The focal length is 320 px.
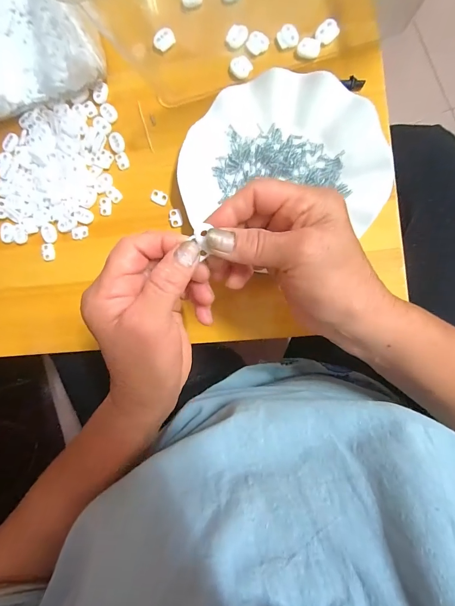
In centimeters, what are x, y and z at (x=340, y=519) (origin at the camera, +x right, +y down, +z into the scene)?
(6.2, 11.9, 17.7)

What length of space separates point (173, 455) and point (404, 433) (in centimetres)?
15.5

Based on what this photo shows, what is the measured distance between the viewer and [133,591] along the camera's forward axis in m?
0.169

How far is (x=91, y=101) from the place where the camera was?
0.357 m

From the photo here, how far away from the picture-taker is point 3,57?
1.168 feet

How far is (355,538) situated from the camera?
0.169m

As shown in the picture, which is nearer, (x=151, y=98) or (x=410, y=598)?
(x=410, y=598)

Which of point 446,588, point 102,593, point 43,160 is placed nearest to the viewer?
point 446,588

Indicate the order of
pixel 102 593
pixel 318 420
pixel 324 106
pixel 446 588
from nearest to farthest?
pixel 446 588, pixel 102 593, pixel 318 420, pixel 324 106

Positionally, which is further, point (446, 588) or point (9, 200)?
point (9, 200)

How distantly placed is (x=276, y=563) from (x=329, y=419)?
0.089 meters

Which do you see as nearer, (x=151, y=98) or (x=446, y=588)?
(x=446, y=588)

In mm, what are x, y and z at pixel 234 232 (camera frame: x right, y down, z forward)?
(5, -46, 209)

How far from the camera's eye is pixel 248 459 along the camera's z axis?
22.0cm

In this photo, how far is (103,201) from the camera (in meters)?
0.345

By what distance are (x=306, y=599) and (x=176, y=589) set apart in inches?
2.57

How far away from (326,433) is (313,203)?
0.499ft

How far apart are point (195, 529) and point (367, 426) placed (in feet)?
0.408

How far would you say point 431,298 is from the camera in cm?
36.8

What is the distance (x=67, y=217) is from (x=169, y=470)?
27.7cm

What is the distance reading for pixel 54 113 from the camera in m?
0.355

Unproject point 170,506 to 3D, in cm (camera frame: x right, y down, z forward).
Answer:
(-3.6, 12.9, 20.4)

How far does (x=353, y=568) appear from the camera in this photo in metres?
0.160
